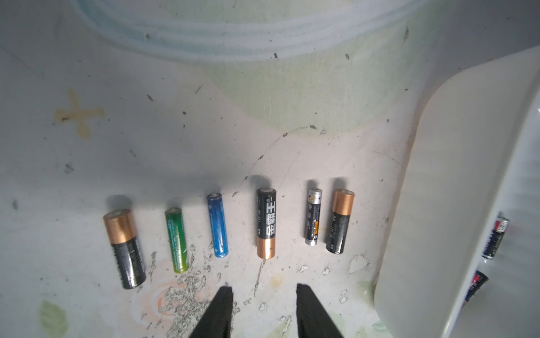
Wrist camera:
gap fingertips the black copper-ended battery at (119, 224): 9.4 cm
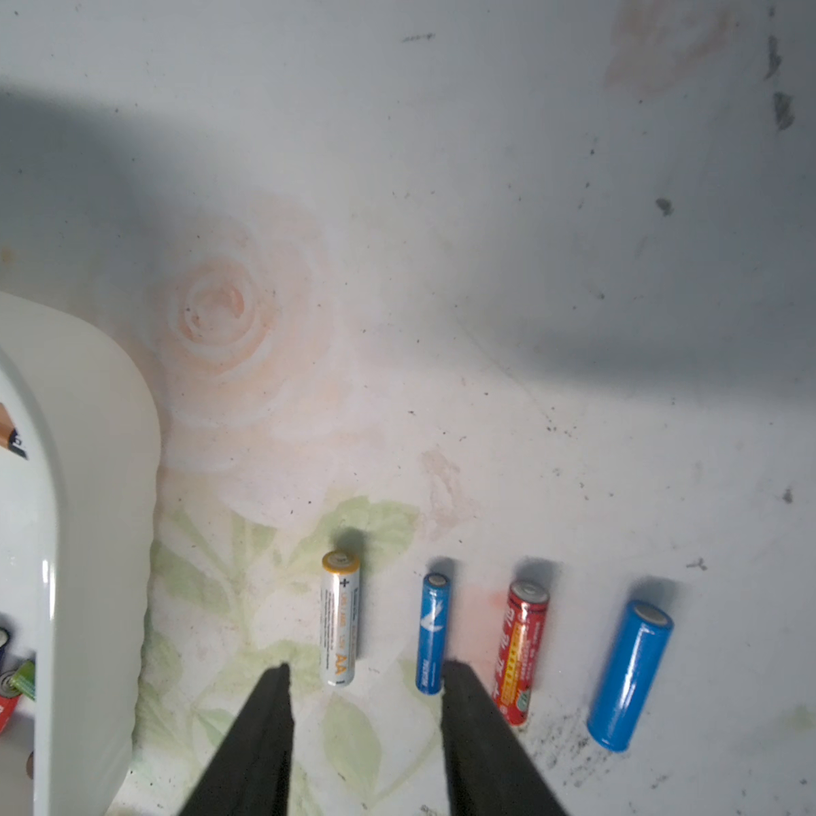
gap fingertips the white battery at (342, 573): 7.3 cm
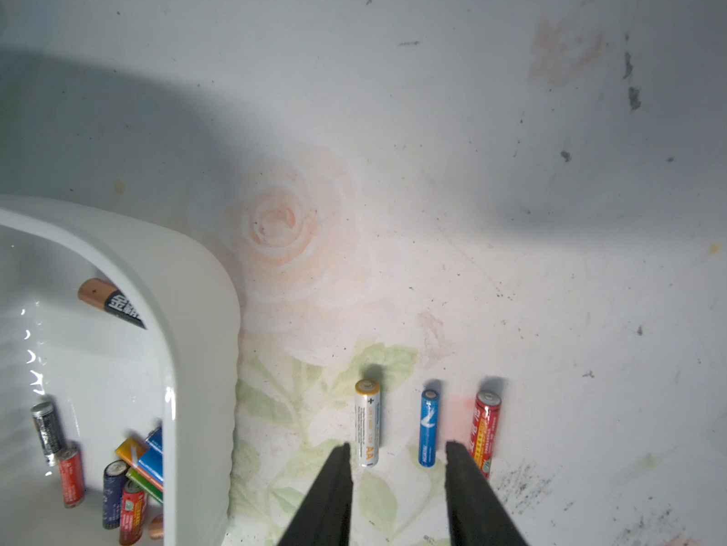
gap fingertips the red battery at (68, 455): 26.3 cm
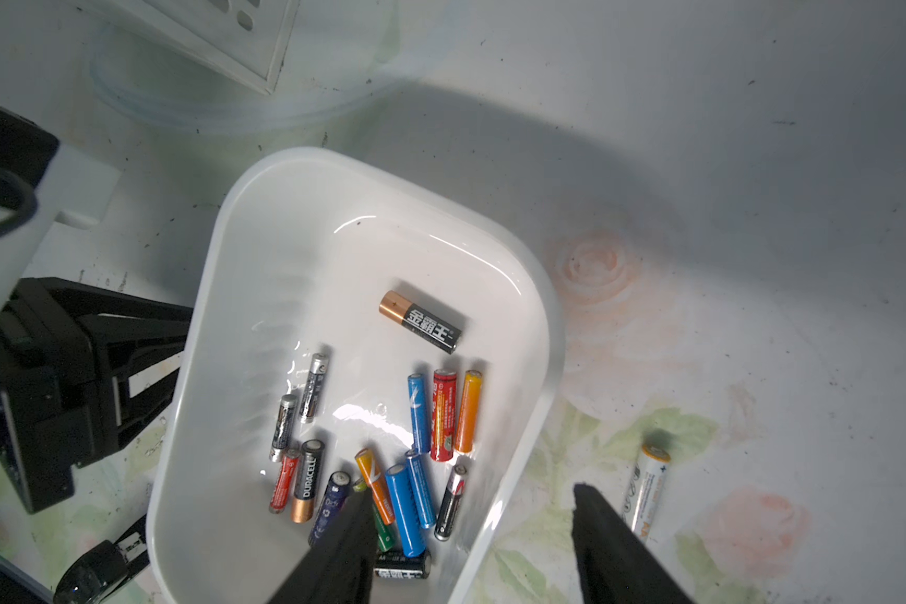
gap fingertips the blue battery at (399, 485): 13.6 cm
